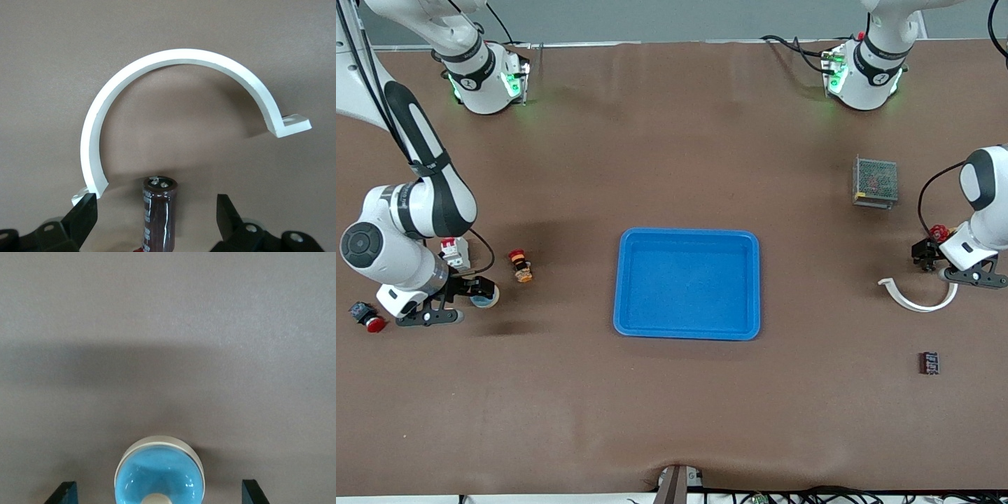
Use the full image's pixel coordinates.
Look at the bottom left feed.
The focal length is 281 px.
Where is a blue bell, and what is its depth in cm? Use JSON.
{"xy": [160, 486], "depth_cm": 17.0}
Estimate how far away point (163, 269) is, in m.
0.185
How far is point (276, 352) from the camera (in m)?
0.189
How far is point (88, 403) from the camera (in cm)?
20.0
